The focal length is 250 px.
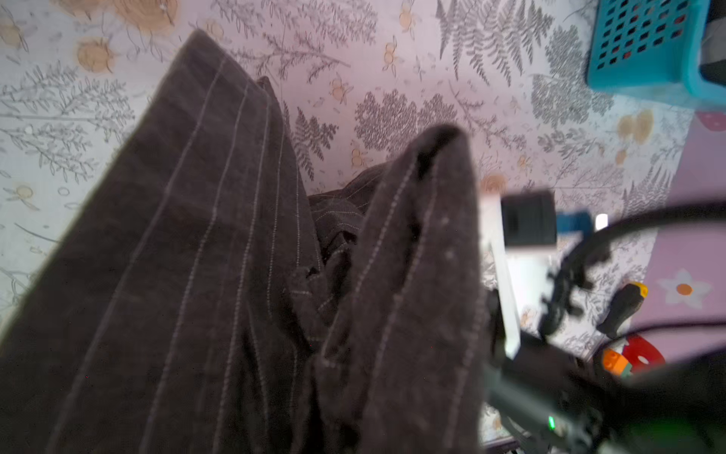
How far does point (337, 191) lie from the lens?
0.835 feet

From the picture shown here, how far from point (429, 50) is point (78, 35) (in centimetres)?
28.6

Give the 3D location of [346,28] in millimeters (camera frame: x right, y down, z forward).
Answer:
(-8, -176, 231)

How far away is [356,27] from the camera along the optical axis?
0.234 meters

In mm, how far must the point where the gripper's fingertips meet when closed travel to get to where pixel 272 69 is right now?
234

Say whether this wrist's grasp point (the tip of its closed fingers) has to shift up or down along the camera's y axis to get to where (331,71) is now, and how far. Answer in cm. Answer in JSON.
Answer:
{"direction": "up", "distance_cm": 19.3}

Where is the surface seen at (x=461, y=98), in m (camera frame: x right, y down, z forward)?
(0.119, -0.141, 0.280)

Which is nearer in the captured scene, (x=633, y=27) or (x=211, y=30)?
(x=211, y=30)

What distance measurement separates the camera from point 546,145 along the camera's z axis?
0.329 meters

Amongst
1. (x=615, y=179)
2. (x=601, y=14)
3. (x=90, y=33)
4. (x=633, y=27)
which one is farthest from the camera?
(x=615, y=179)

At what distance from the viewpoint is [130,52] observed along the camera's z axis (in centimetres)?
18.9

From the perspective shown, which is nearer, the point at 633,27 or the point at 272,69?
the point at 272,69

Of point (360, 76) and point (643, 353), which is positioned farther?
point (643, 353)

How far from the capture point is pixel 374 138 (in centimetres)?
25.8

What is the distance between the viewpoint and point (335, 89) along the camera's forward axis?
9.37 inches

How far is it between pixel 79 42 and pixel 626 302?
0.719 meters

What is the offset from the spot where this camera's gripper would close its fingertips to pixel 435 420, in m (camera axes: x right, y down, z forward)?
(0.017, -0.015, -0.042)

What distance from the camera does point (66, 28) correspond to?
0.177 metres

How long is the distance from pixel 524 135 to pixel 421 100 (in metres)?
0.151

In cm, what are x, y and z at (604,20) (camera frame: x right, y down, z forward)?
(29.2, -23.5, 29.7)

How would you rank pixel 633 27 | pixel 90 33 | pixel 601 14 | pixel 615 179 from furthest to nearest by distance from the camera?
pixel 615 179 → pixel 601 14 → pixel 633 27 → pixel 90 33

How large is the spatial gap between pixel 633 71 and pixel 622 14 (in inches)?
2.79

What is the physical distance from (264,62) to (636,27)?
0.377 metres

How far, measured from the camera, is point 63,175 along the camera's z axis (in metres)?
0.191

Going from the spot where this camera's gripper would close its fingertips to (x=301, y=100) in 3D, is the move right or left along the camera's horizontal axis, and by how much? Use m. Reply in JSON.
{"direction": "left", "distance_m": 0.047}

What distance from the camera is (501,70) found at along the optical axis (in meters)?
0.288

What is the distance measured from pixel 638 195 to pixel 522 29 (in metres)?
0.329
